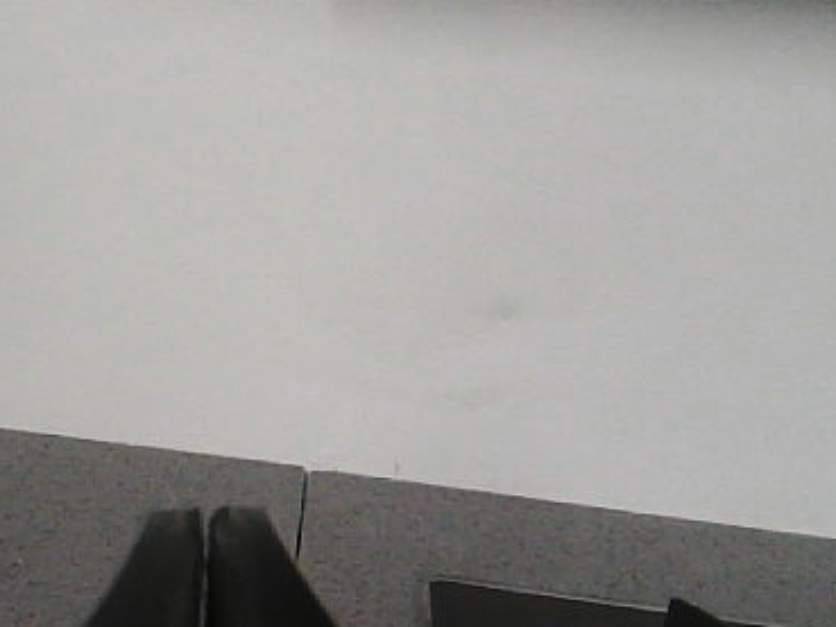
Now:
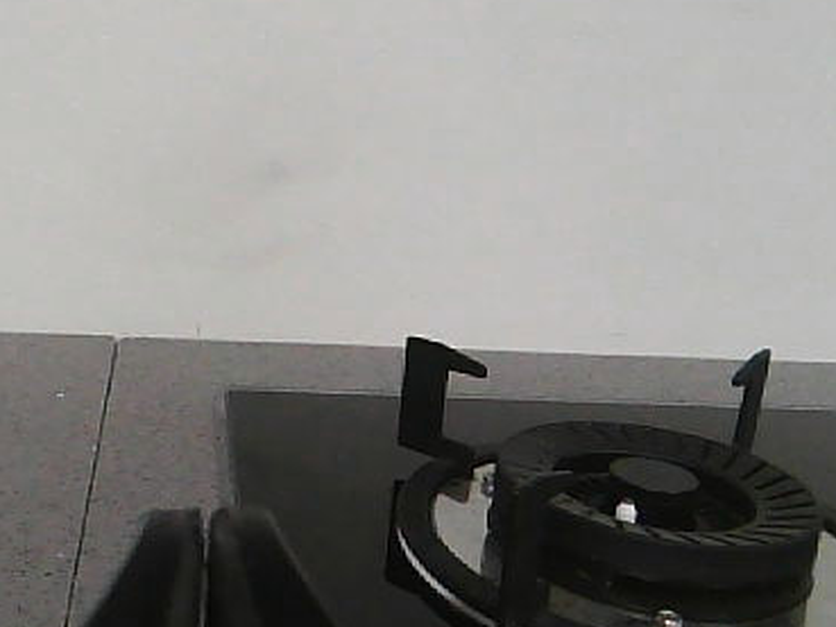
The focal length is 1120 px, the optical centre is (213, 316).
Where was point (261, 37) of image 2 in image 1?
[502, 159]
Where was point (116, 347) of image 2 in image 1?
[306, 485]
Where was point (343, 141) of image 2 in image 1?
[588, 280]
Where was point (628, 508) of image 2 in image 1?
out of view
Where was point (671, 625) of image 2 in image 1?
out of view
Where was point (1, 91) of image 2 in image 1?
[202, 202]
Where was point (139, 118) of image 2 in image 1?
[352, 240]
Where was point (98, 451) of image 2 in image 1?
out of view
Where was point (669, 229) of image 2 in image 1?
out of view
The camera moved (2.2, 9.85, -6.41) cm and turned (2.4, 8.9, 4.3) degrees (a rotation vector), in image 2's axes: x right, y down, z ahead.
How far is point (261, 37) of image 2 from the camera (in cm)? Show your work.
In image 1: (502, 159)
Lens distortion: small
Without the rotation = (502, 159) rotated by (-2.4, -8.9, -4.3) degrees = (311, 196)
Shift in y = 196 - 37 = 159 px
Pixels from centre = 196 - 316 = -120 px
Depth = (focal length × move down - pixels from centre × move ahead) / shift = (1120 × 9.85 - (-120) × (-6.41)) / 159 = (11032 - 769.2) / 159 = 10262.8 / 159 = 64.5 cm
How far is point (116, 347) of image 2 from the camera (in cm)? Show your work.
In image 1: (306, 485)
Lens distortion: small
Without the rotation = (306, 485) rotated by (-2.4, -8.9, -4.3) degrees = (146, 532)
Shift in y = 532 - 347 = 185 px
Pixels from centre = 532 - 316 = 216 px
Depth = (focal length × move down - pixels from centre × move ahead) / shift = (1120 × 9.85 - 216 × (-6.41)) / 185 = (11032 - (-1384.56)) / 185 = 12416.56 / 185 = 67.1 cm
